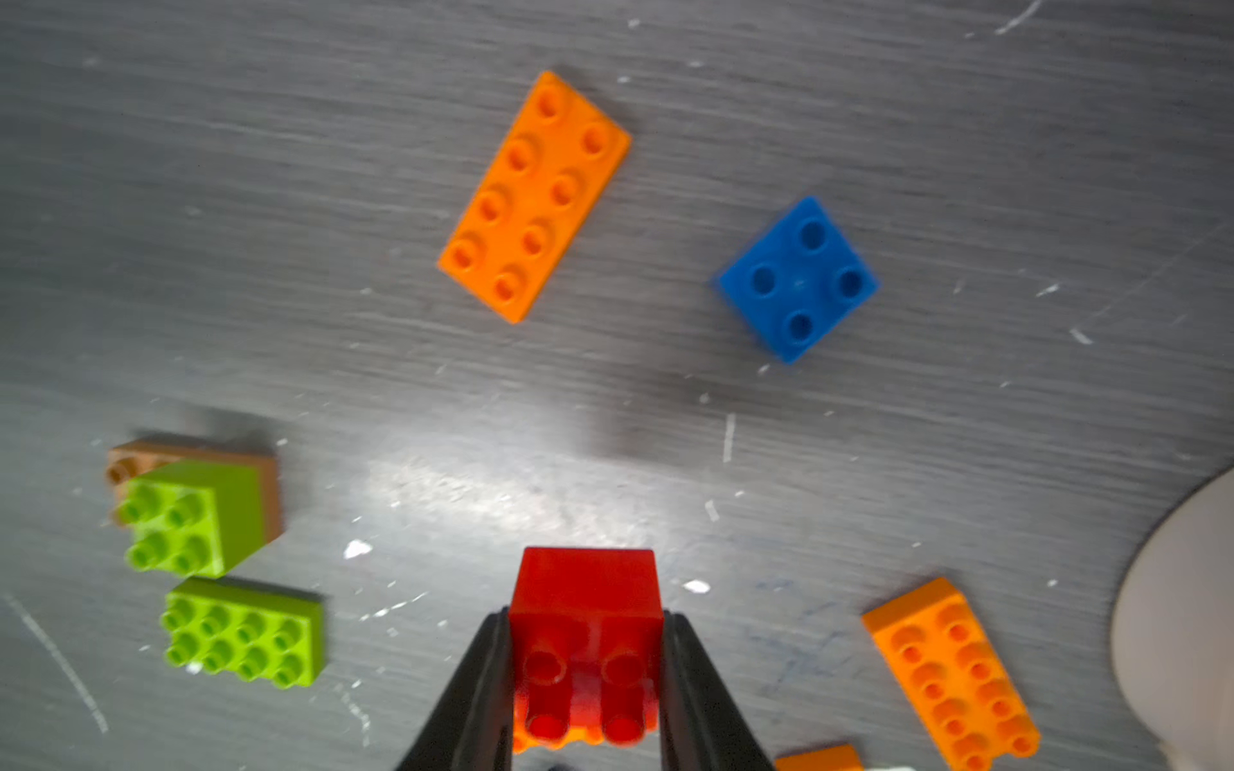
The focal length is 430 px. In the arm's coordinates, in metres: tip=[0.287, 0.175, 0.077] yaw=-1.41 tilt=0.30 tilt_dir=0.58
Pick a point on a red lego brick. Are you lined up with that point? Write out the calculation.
Red lego brick: at (585, 586)
Spot straight below the gripper: (604, 633)
Offset right in the picture ≈ -0.004 m
Offset up in the picture ≈ 0.011 m
Picture right, in the arm's axes = (cos(yaw), sin(yaw)) = (cos(-1.41), sin(-1.41)) = (0.160, -0.987)
Picture up, in the arm's axes = (-sin(yaw), cos(yaw)) = (0.987, 0.160)
Move = offset right × picture right + offset up × picture up = -0.004 × (0.160, -0.987) + 0.011 × (0.987, 0.160) = (0.010, 0.006) m
Target = tip + move = (0.287, 0.175) + (0.010, 0.006) = (0.297, 0.181) m
Distance to move = √(0.010² + 0.006²) = 0.012 m
Lined up (within 0.02 m)? 0.012 < 0.02, so yes
